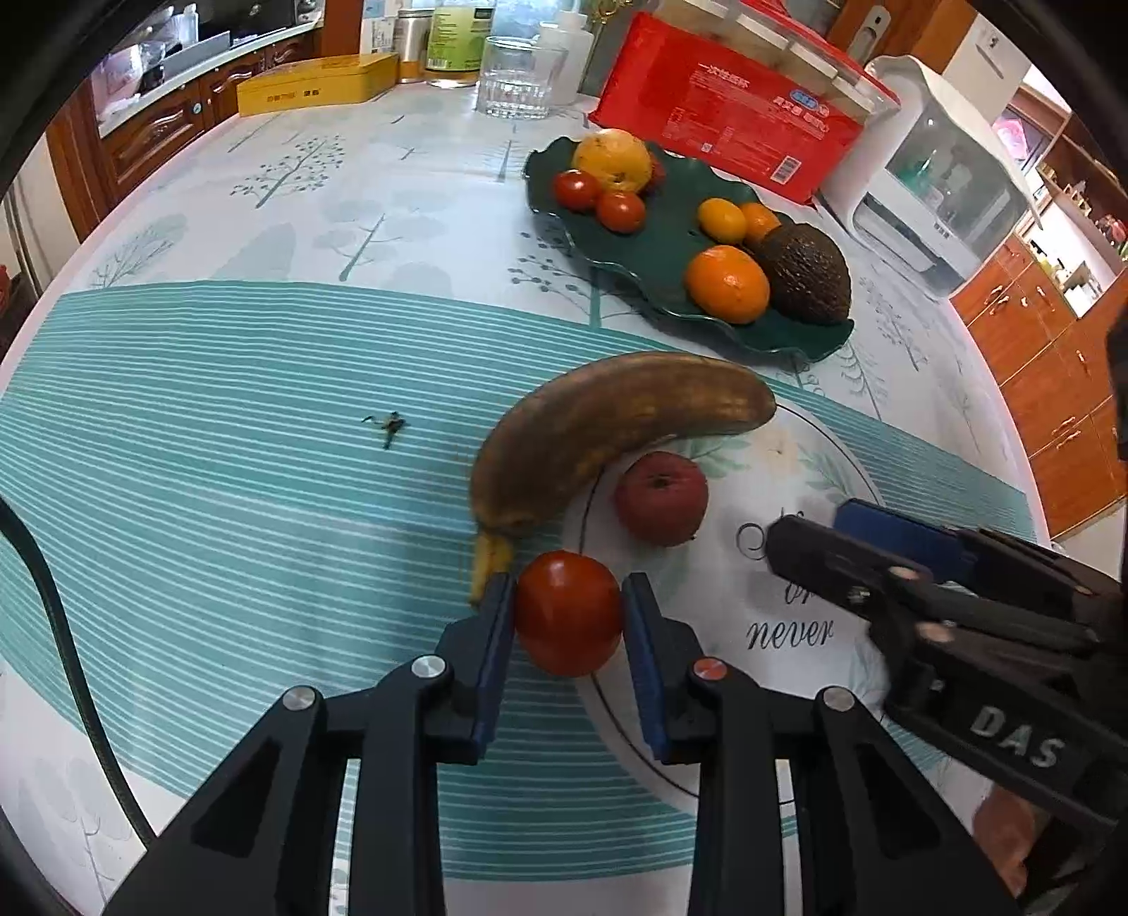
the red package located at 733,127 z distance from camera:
31 cm
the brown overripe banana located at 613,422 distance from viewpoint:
14 cm
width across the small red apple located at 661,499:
3 cm
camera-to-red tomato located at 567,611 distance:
11 cm
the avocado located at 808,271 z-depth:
20 cm
